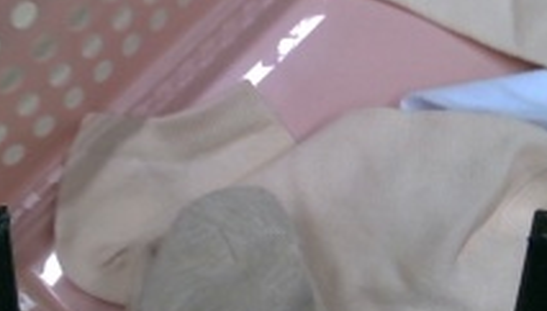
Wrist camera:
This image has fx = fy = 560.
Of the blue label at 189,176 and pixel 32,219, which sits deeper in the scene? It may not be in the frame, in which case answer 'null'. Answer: null
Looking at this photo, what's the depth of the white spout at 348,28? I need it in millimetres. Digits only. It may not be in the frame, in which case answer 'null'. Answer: null
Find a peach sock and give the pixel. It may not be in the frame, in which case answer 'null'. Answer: 430,214
